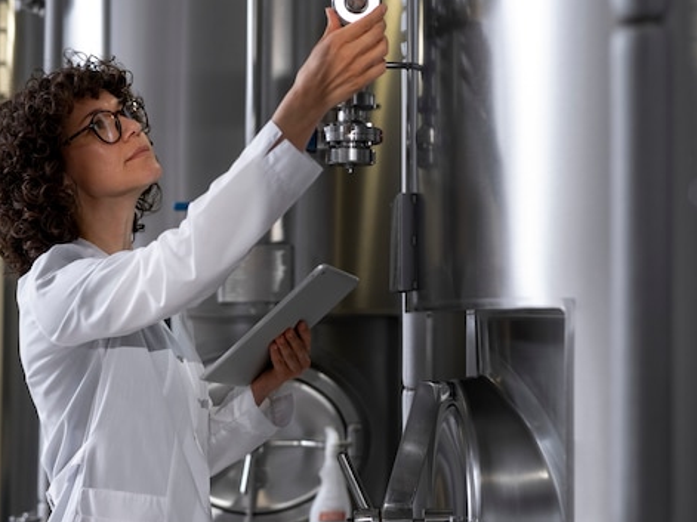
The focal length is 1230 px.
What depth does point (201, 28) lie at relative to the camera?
201 centimetres

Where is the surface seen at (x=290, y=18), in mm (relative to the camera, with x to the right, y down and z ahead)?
(-94, -394, 2000)

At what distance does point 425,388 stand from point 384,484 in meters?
0.75

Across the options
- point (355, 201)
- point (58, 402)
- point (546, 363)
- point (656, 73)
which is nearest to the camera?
point (656, 73)

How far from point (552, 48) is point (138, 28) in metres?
1.14

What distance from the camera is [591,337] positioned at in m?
0.97

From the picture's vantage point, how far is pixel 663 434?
879 mm

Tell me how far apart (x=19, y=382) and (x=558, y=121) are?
1.70 metres

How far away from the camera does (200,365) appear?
60.5 inches

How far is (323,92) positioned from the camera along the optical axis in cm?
121

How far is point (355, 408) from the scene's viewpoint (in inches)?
81.6

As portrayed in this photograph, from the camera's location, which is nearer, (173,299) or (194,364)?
(173,299)

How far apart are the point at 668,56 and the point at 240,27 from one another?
1250 mm

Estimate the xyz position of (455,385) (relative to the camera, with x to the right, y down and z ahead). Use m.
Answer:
(0.11, 0.13, 1.29)

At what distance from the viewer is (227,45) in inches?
79.4

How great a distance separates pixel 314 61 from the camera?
1197 mm

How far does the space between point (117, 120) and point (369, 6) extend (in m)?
0.37

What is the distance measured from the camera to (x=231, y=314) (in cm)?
199

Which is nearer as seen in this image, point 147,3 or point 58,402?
point 58,402

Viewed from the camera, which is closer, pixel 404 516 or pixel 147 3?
pixel 404 516

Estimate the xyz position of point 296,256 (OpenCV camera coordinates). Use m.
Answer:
(-0.08, -0.01, 1.99)

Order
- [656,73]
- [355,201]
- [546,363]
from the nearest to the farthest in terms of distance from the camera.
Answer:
[656,73]
[546,363]
[355,201]

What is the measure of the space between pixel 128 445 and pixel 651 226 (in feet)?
2.28
